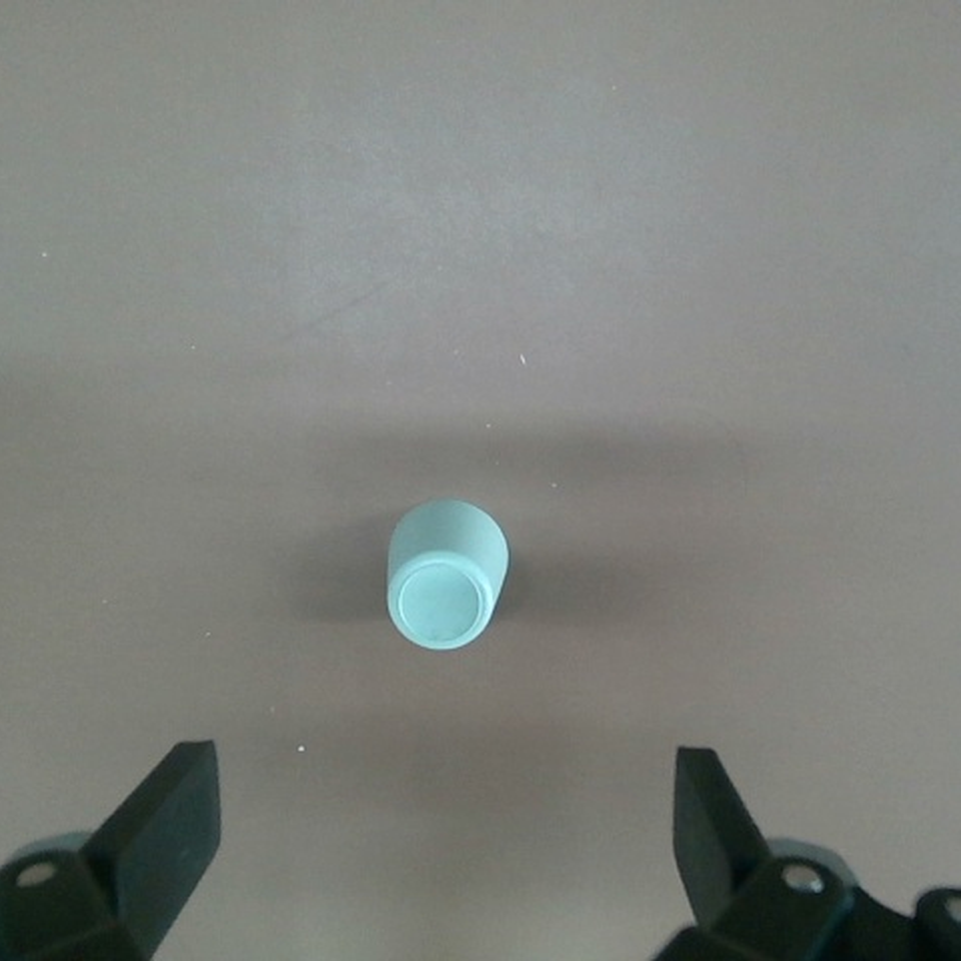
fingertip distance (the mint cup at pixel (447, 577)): 0.248 m
